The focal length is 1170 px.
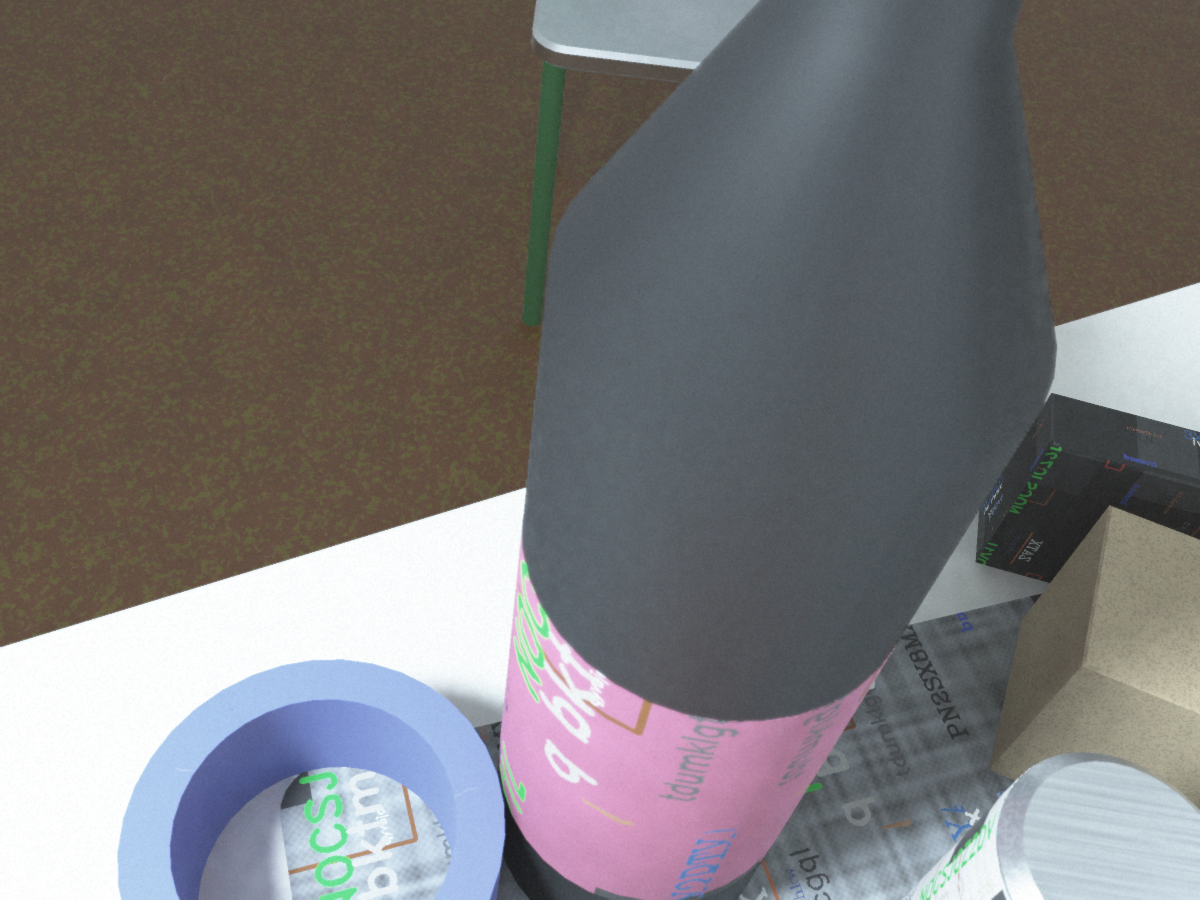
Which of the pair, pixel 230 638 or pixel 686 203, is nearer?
pixel 686 203

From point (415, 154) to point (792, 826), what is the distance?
5.554 feet

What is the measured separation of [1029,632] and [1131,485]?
64mm

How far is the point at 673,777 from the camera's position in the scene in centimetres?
25.8

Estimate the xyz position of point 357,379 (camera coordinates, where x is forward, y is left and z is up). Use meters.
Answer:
(1.608, 0.332, 0.097)

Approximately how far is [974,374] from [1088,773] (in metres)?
0.130

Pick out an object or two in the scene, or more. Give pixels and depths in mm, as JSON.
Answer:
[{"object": "box", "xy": [1082, 482], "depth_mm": 411}]

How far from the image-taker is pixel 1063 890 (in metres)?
0.242

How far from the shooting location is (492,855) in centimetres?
32.0

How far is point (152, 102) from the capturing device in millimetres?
1931

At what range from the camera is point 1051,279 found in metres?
1.902

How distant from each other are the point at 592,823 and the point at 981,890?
0.092 metres

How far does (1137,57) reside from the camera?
2.362 meters

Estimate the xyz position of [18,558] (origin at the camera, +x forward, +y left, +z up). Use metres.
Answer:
(1.379, 0.683, -0.127)

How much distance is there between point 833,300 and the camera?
0.163 metres

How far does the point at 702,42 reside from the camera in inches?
54.61

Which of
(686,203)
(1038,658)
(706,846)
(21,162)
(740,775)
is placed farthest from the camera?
(21,162)

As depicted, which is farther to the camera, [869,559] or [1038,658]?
[1038,658]
